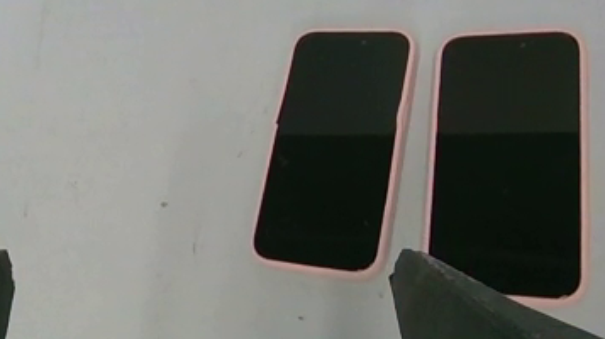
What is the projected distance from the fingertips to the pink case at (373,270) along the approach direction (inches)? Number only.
4.2
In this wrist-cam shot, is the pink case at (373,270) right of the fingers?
yes
